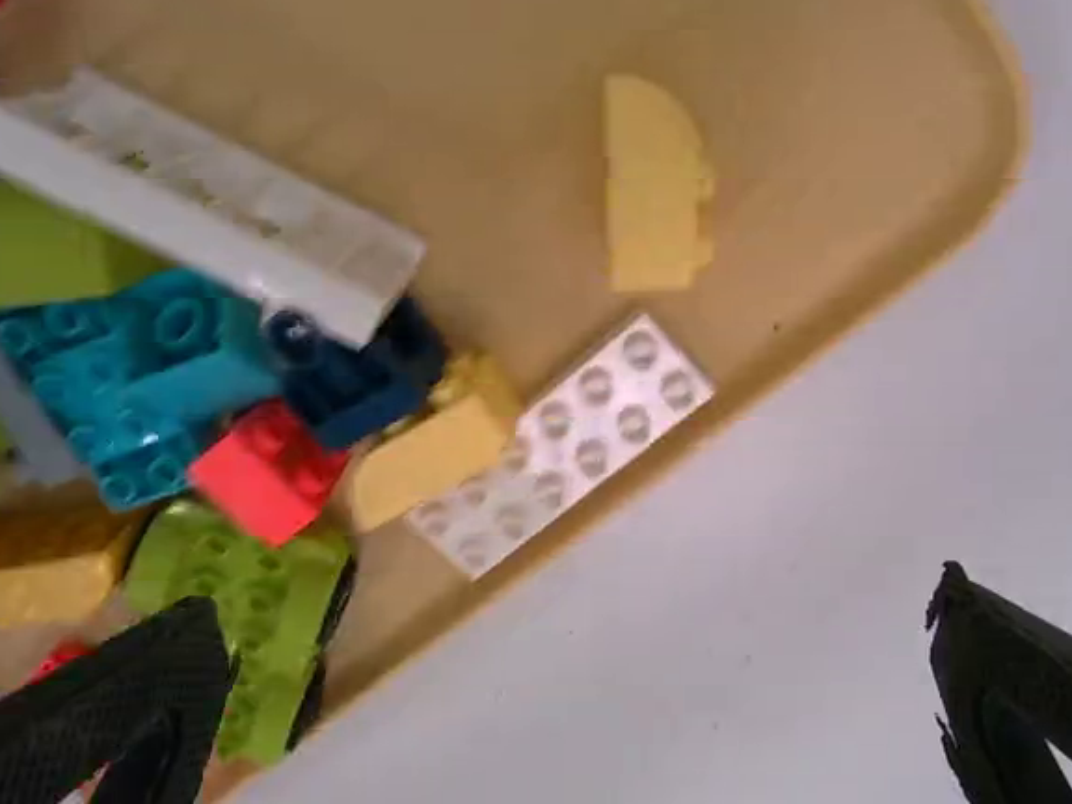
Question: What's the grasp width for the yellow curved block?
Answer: 2.5 cm.

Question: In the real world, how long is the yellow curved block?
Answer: 4.7 cm.

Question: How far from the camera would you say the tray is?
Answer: 18.8 cm.

